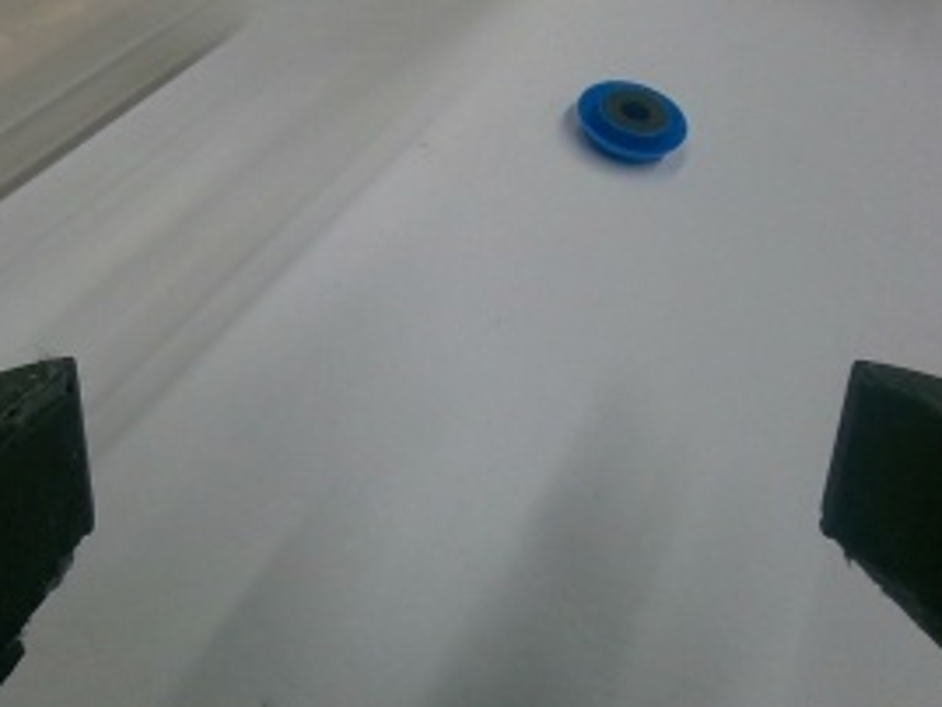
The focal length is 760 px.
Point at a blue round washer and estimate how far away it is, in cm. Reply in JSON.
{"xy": [632, 120], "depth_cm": 20.5}
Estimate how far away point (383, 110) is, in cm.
20.6
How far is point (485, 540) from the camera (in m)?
0.141
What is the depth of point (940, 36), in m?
0.253
